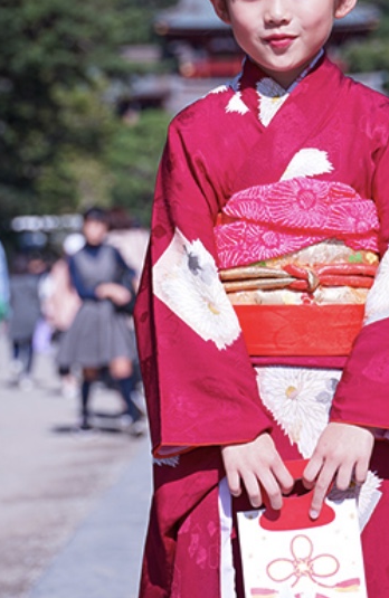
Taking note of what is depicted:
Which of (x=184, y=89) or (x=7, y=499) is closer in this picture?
(x=7, y=499)

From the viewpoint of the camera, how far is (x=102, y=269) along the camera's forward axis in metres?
9.95

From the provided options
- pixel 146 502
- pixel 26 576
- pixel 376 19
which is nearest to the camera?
pixel 26 576

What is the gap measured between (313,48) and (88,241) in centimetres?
746

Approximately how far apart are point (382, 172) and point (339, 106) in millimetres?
157

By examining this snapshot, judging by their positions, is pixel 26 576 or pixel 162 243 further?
pixel 26 576

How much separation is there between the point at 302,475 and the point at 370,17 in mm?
42833

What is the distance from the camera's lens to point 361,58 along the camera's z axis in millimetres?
41970

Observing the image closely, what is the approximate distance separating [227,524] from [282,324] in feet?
1.13

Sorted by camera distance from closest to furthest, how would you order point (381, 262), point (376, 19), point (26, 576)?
point (381, 262) < point (26, 576) < point (376, 19)

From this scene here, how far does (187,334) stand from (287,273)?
199 millimetres

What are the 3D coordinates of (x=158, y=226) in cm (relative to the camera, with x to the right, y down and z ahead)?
(-6, -13, 244)

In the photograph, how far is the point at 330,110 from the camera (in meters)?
2.43

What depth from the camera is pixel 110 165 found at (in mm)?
45397

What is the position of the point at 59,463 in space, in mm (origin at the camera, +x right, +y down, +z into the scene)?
(-844, 1028, 8711)

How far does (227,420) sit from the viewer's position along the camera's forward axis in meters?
2.26

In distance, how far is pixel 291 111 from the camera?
2.43 metres

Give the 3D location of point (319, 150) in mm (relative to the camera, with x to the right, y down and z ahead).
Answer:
(217, -259, 2381)

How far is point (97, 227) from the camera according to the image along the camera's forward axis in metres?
9.77

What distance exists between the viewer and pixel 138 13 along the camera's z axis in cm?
3981

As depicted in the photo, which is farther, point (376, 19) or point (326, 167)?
point (376, 19)

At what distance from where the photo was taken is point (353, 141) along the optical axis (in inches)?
93.8

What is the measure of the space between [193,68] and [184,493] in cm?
4627
